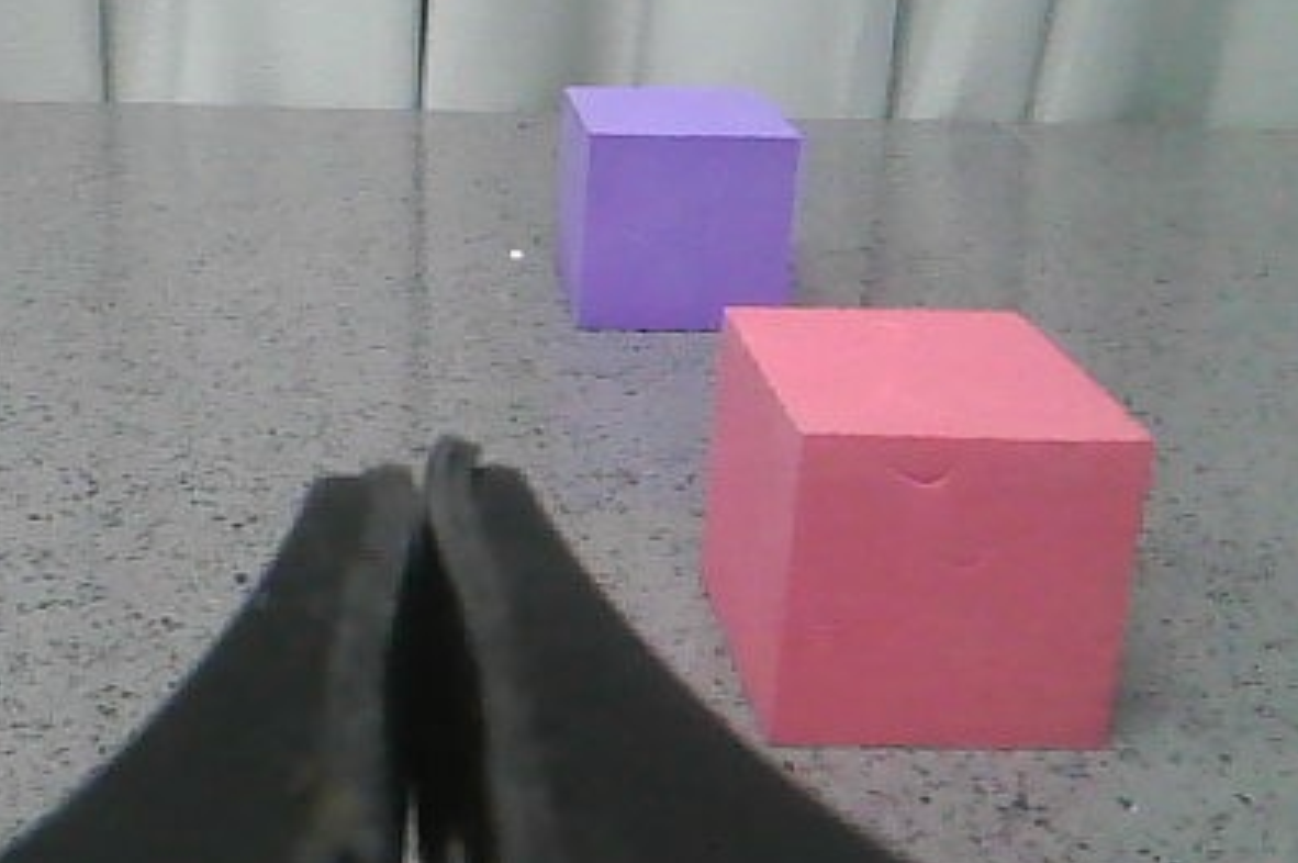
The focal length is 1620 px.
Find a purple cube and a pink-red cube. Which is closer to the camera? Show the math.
Purple cube: at (680, 179), depth: about 46.3 cm
Pink-red cube: at (927, 482), depth: about 27.3 cm
Compare the depths: 27.3 < 46.3
Answer: pink-red cube
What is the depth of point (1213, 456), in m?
0.408
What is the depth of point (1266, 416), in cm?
43.3
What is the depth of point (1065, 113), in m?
0.714
